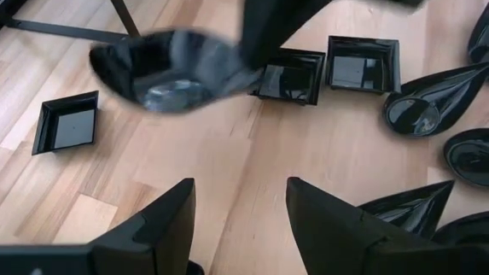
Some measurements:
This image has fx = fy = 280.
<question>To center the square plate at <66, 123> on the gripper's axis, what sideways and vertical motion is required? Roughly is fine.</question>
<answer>17 centimeters to the left / 2 centimeters down</answer>
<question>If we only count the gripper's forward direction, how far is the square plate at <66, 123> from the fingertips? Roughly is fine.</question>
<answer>18 centimeters</answer>
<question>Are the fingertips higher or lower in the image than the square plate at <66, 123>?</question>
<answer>lower</answer>
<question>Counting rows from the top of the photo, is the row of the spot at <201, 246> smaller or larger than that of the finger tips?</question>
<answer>larger</answer>
